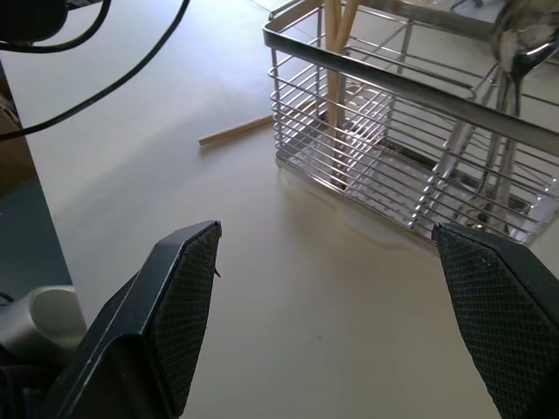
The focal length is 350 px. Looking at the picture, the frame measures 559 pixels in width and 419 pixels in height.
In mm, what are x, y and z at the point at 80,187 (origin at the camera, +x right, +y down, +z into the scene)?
(-198, -23, 346)

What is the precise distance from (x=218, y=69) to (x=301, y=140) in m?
0.205

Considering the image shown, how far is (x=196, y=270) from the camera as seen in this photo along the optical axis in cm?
7.8

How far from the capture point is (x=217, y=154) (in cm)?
36.1

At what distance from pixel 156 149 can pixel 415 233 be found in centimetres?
27.2

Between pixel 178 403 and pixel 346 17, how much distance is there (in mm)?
279

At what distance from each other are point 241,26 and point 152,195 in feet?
1.123

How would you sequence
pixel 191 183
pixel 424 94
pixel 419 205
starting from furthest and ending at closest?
1. pixel 191 183
2. pixel 419 205
3. pixel 424 94

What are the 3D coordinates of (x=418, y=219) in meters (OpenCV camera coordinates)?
(0.115, 0.008, 0.275)

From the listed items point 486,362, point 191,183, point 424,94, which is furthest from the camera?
point 191,183

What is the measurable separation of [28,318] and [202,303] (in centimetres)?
37.7

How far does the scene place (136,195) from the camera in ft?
1.095

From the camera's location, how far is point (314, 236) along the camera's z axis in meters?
0.293

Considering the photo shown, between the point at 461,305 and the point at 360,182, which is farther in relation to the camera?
the point at 360,182

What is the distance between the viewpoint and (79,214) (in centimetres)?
32.5

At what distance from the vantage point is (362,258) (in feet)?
0.906

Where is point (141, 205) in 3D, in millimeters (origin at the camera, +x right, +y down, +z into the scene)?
(-127, -4, 325)

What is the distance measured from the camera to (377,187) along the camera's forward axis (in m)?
0.312

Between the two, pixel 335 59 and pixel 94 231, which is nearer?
pixel 335 59

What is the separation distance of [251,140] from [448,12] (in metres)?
0.213

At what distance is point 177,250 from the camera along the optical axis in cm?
7.4

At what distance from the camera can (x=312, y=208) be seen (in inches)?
12.26
